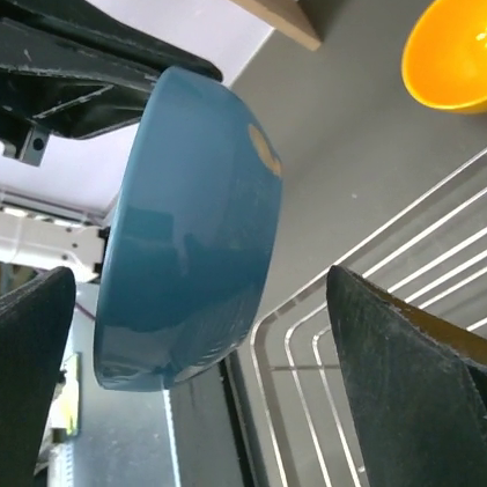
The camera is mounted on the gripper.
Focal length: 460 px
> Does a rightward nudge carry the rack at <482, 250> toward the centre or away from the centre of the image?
Away from the centre.
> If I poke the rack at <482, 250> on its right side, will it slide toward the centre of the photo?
Yes.
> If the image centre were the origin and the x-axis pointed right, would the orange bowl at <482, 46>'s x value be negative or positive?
Positive.
